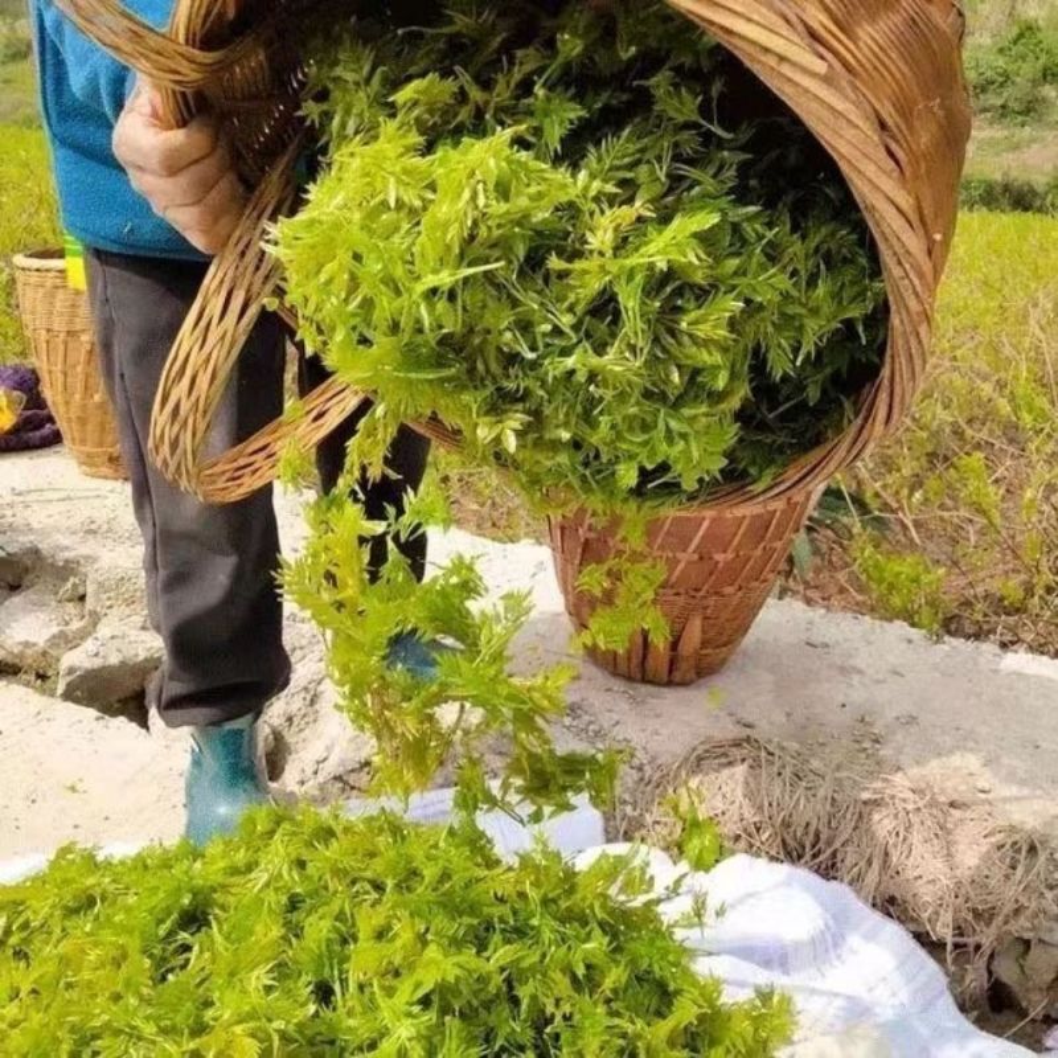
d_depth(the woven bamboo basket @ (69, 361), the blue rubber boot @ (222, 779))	1.51m.
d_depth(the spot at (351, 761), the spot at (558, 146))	1.09m.
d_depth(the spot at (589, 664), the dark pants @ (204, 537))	0.62m.
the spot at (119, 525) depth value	4.08m.
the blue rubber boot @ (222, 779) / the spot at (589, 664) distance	0.73m.
